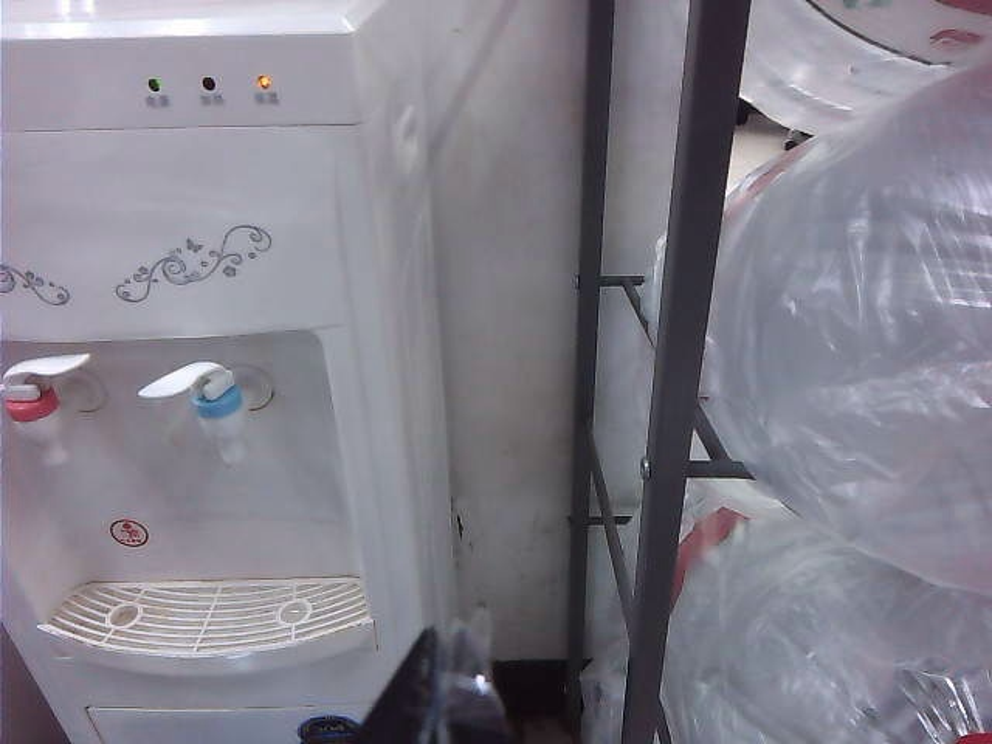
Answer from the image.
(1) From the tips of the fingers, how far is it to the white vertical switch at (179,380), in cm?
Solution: approx 31.1 centimetres
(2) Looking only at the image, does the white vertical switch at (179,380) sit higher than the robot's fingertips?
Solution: Yes.
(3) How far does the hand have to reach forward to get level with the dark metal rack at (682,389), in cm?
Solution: 23.4 centimetres more.
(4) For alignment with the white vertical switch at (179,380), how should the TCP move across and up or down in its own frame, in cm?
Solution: Go 16.3 centimetres to the left and 11.2 centimetres down.
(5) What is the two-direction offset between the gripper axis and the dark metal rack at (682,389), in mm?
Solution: The in-plane displacement from the gripper axis to the dark metal rack at (682,389) amounts to 93 millimetres to the right and 110 millimetres down.
